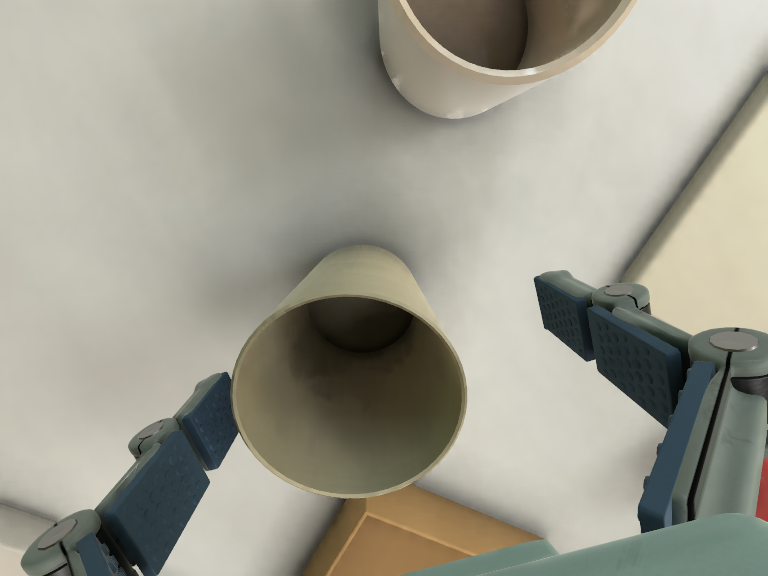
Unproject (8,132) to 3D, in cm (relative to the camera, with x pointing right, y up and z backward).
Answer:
(-19.6, 8.1, -19.9)

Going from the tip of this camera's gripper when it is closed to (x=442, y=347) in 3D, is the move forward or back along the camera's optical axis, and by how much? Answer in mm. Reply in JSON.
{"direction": "back", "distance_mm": 21}

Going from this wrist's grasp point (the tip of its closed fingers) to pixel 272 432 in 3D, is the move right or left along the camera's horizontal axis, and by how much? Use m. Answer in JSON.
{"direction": "left", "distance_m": 0.041}

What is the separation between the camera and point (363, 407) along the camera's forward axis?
0.587 ft

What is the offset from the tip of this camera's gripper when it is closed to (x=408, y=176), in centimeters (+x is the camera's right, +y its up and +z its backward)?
(1.3, 8.8, -4.1)

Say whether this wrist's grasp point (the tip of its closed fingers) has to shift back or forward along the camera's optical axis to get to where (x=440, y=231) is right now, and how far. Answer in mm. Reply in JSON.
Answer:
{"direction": "forward", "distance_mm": 50}

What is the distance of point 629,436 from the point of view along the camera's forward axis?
26.0 centimetres

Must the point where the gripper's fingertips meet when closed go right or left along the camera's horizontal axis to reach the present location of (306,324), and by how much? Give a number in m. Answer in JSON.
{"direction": "left", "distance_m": 0.043}

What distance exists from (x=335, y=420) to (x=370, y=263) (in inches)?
2.79

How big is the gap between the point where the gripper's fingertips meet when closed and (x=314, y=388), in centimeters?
4.1

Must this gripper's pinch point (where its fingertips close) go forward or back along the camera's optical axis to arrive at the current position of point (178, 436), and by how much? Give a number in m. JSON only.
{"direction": "back", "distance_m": 0.039}

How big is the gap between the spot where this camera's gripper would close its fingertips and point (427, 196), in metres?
0.093

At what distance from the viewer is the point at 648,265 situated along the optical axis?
21.2cm

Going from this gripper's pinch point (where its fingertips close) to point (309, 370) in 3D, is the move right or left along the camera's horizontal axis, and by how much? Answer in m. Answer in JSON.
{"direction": "left", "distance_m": 0.037}

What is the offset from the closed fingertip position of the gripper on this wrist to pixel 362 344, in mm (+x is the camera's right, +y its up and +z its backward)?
(-13, -7, -59)

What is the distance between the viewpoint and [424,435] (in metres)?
0.144

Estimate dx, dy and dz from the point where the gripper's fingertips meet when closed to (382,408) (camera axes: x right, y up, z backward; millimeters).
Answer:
(-1, -28, -7)

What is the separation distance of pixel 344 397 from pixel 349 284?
8.5 centimetres

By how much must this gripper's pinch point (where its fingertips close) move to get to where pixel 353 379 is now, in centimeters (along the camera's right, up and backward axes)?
(-1.6, -2.1, -3.3)

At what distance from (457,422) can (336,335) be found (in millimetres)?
113
